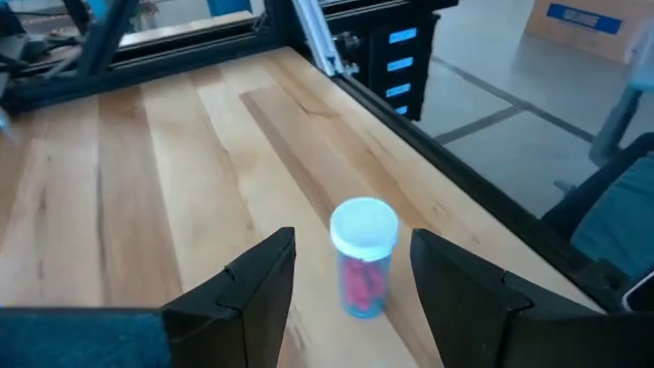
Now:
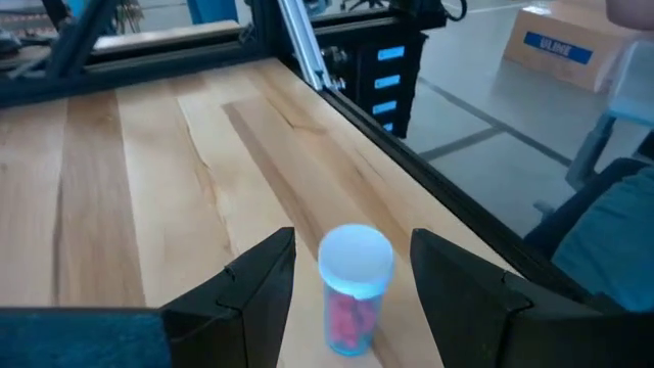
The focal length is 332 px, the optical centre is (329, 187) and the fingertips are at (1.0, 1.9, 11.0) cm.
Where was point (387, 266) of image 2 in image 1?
[393, 232]
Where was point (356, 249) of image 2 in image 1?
[365, 218]
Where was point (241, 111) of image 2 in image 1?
[257, 100]
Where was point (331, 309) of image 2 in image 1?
[344, 274]
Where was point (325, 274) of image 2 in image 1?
[336, 241]
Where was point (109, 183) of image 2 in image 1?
[141, 171]
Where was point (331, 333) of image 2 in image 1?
[346, 297]
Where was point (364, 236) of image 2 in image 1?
[372, 207]
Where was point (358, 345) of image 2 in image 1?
[370, 307]
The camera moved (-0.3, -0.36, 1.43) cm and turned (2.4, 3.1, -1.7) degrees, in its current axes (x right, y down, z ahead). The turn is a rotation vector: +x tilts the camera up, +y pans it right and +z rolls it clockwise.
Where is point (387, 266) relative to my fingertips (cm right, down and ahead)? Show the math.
In image 1: (393, 232)
Lens distortion: small
Without the rotation = (393, 232) rotated by (-2.4, -3.1, 1.7) degrees = (373, 247)
Parallax in y = 247 − 266 = -19 px
Pixels from centre = 247 − 187 = 60 px
Depth = (focal length × move down − pixels from centre × move ahead) / parallax = (332 × (-0.36) − 60 × 1.43) / (-19) = (-119.52 − 85.8) / (-19) = -205.32 / (-19) = 10.8 cm
Right of the camera = (x − centre x) × depth / focal length = (387 − 329) × 10.8 / 332 = 1.9 cm
Down from the camera = (y − centre y) × depth / focal length = (266 − 187) × 10.8 / 332 = 2.6 cm
From the fingertips = (right, down, depth) − fingertips = (1.9, 2.6, 10.8) − (1.0, 1.9, 11.0) = (0.9, 0.7, -0.2) cm
Between the fingers? yes
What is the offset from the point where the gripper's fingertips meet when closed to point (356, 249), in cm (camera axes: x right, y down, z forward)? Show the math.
In image 1: (365, 218)
Lens distortion: small
Without the rotation = (365, 218) rotated by (-2.4, -3.1, 1.7) degrees = (346, 233)
Parallax in y = 233 − 249 = -16 px
Pixels from centre = 233 − 187 = 46 px
Depth = (focal length × move down − pixels from centre × move ahead) / parallax = (332 × (-0.36) − 46 × 1.43) / (-16) = (-119.52 − 65.78) / (-16) = -185.3 / (-16) = 11.6 cm
Right of the camera = (x − centre x) × depth / focal length = (356 − 329) × 11.6 / 332 = 0.9 cm
Down from the camera = (y − centre y) × depth / focal length = (249 − 187) × 11.6 / 332 = 2.2 cm
From the fingertips = (right, down, depth) − fingertips = (0.9, 2.2, 11.6) − (1.0, 1.9, 11.0) = (-0.1, 0.3, 0.6) cm
Between the fingers? maybe
